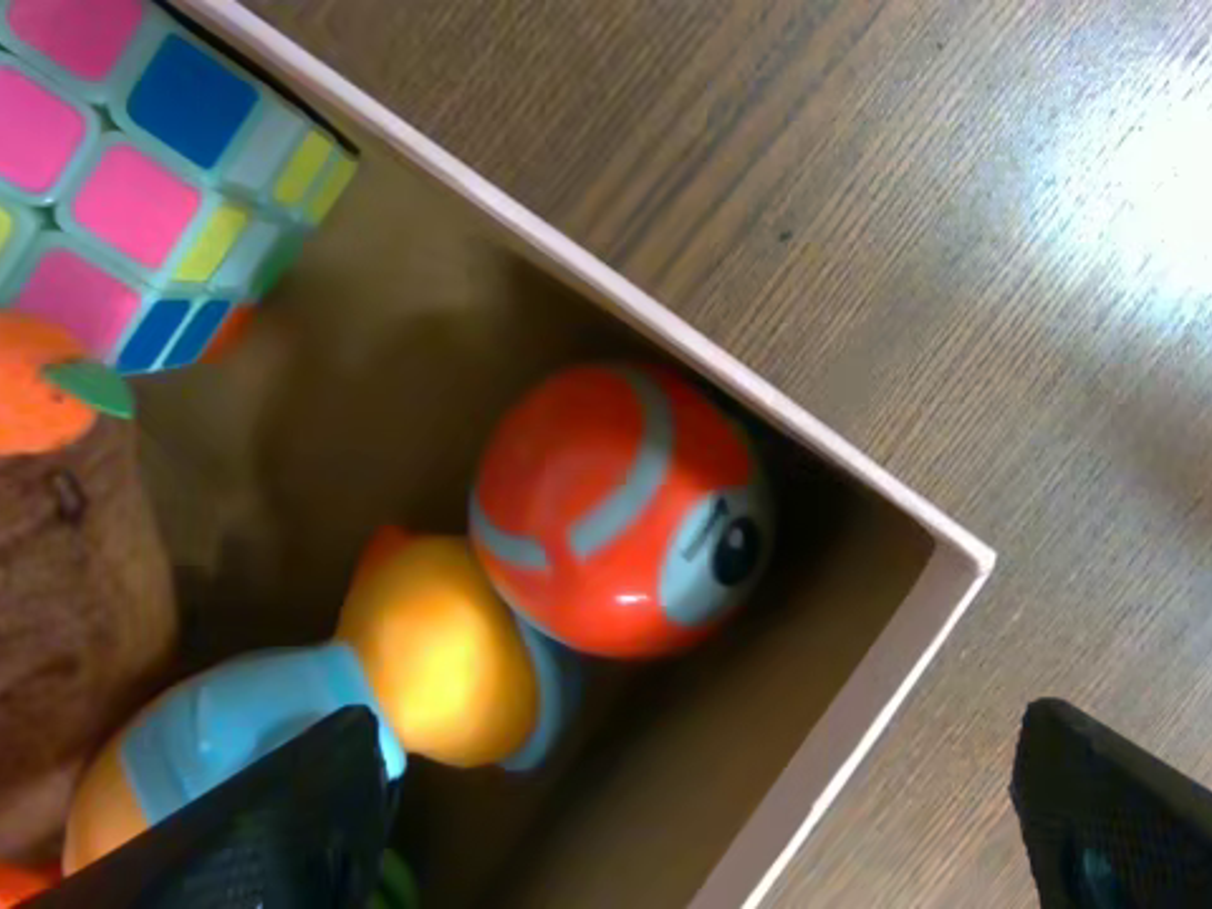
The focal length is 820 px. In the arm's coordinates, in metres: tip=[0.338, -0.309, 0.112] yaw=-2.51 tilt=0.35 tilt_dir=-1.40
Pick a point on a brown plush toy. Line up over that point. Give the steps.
Brown plush toy: at (36, 597)
Where the gripper would land: (659, 598)
Error right in the image: about -0.098 m
Error up in the image: about 0.006 m
Image right, in the arm's axes = (cos(yaw), sin(yaw)) = (cos(-2.51), sin(-2.51)) = (-0.807, -0.590)
Image up, in the arm's axes = (-sin(yaw), cos(yaw)) = (0.590, -0.807)
Move = error right * image right + error up * image up = -0.098 * (-0.807, -0.590) + 0.006 * (0.590, -0.807) = (0.083, 0.053) m
Target = tip + move = (0.338, -0.309) + (0.083, 0.053) = (0.421, -0.256) m
Distance to move = sqrt(0.083^2 + 0.053^2) = 0.098 m
Lined up to begin with (within 0.02 m)? 0.098 >= 0.02, so no
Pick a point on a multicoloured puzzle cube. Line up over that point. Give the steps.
Multicoloured puzzle cube: at (119, 180)
Where the gripper would land: (659, 598)
Error right in the image: about -0.085 m
Error up in the image: about 0.071 m
Image right, in the arm's axes = (cos(yaw), sin(yaw)) = (cos(-2.51), sin(-2.51)) = (-0.807, -0.590)
Image up, in the arm's axes = (-sin(yaw), cos(yaw)) = (0.590, -0.807)
Move = error right * image right + error up * image up = -0.085 * (-0.807, -0.590) + 0.071 * (0.590, -0.807) = (0.110, -0.007) m
Target = tip + move = (0.338, -0.309) + (0.110, -0.007) = (0.448, -0.316) m
Distance to move = sqrt(0.110^2 + (-0.007)^2) = 0.110 m
Lined up to begin with (within 0.02 m)? 0.110 >= 0.02, so no
